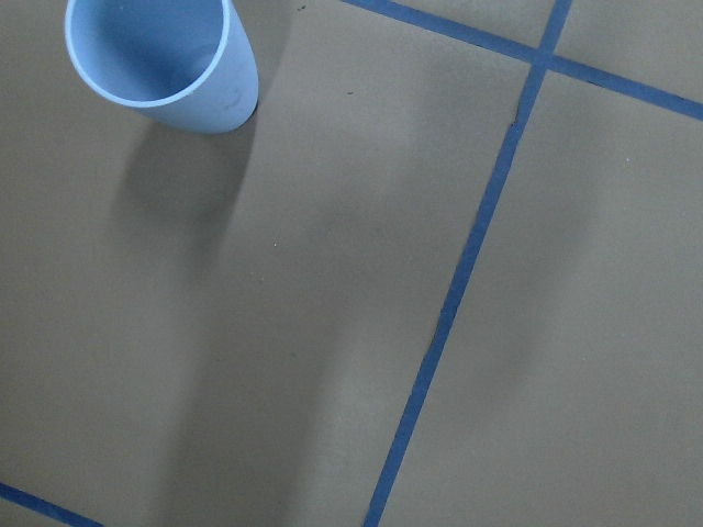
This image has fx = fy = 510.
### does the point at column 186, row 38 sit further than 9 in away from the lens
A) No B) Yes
B

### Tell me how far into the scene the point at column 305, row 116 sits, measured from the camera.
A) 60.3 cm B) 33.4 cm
B

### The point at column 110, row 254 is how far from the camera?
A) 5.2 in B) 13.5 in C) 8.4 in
B

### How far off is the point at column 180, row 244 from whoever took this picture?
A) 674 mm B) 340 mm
B

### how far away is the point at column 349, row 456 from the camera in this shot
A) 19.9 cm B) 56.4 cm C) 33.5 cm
C

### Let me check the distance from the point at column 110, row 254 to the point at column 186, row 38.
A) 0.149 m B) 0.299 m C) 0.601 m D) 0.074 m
A

